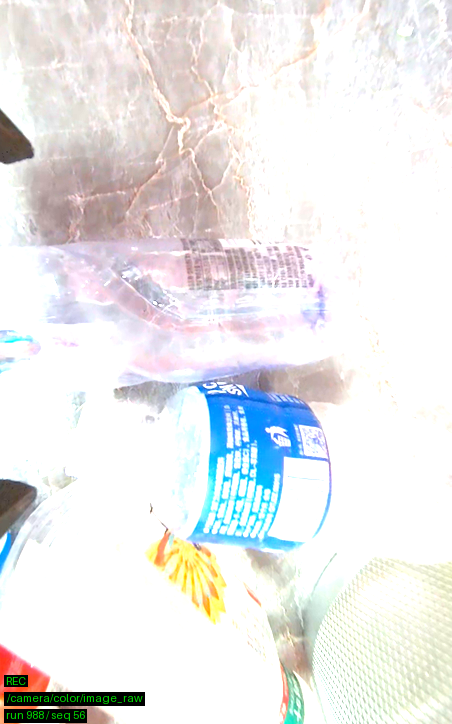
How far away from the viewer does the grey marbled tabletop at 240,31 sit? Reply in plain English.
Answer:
0.122 m from the camera.
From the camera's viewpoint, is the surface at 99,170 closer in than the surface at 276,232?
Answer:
Yep.
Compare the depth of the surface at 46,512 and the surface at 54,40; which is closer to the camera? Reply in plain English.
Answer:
The surface at 54,40, I think.
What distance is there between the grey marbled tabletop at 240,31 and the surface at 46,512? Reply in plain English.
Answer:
approx 0.227 m
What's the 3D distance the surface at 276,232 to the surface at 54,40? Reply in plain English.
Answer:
roughly 0.115 m
